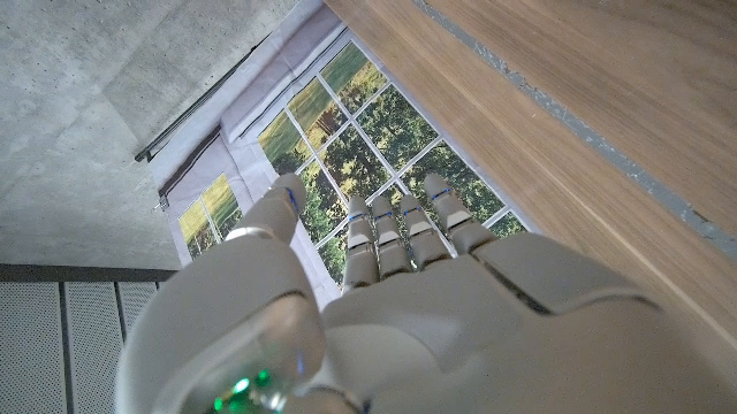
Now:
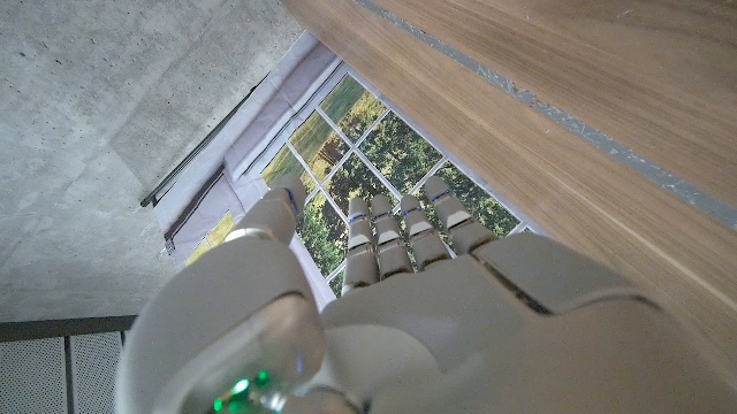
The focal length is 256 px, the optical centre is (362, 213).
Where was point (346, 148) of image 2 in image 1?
[343, 119]
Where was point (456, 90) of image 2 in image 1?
[454, 67]
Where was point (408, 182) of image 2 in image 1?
[402, 158]
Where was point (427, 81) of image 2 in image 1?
[427, 55]
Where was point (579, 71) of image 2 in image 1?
[564, 56]
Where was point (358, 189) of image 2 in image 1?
[353, 161]
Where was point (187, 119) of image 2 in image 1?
[184, 74]
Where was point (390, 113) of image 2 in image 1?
[391, 86]
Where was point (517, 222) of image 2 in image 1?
[502, 205]
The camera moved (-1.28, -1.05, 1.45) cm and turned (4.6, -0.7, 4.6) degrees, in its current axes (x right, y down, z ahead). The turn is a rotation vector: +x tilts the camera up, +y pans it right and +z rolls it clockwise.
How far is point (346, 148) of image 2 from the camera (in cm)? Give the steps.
In image 1: (343, 119)
Lens distortion: small
Without the rotation = (343, 119) rotated by (-4.6, 0.7, -4.6) degrees = (340, 143)
Disparity in x = 340 - 346 = -6 px, too small to triangulate
Depth ≈ 67.3 cm
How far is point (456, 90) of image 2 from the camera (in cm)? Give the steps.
In image 1: (454, 67)
Lens distortion: small, but non-square pixels can throw off triangulation
Depth ≈ 36.4 cm
